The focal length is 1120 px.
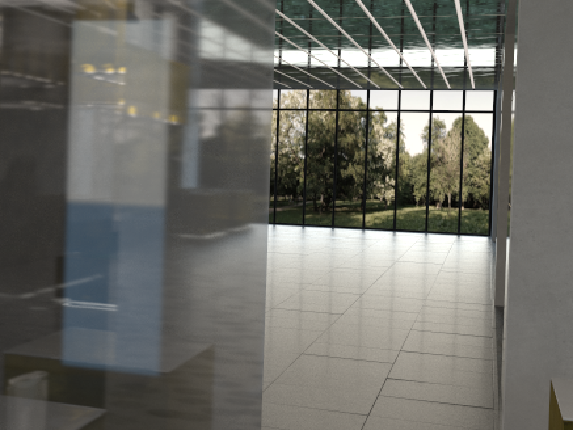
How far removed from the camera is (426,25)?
90.0 ft

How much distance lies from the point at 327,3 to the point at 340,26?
4.09 m

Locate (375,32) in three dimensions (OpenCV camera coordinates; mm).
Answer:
(2008, -4411, 28750)

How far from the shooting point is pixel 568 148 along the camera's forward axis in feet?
35.5

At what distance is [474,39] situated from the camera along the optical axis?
3055cm

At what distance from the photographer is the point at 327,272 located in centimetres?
2967

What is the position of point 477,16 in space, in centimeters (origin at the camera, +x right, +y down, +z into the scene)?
(381, -420, 2582)

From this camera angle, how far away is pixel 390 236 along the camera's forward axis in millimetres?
46349

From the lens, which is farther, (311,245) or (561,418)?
(311,245)

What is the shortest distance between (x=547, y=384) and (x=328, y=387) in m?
3.88

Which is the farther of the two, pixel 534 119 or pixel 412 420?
pixel 412 420

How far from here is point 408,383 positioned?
15.1 meters

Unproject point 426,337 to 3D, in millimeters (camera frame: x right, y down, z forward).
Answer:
(2043, 1914, 19314)

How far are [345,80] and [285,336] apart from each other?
2798 centimetres

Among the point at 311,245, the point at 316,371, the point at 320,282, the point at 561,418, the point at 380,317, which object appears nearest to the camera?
the point at 561,418

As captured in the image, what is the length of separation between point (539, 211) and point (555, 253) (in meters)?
0.38

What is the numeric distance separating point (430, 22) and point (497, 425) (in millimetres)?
15319

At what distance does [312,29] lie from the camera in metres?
28.2

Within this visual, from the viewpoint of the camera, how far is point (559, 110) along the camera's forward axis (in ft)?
35.5

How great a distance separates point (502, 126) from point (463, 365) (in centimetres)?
865

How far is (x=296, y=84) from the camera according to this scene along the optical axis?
157 feet

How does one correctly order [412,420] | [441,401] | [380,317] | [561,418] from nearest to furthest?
[561,418]
[412,420]
[441,401]
[380,317]
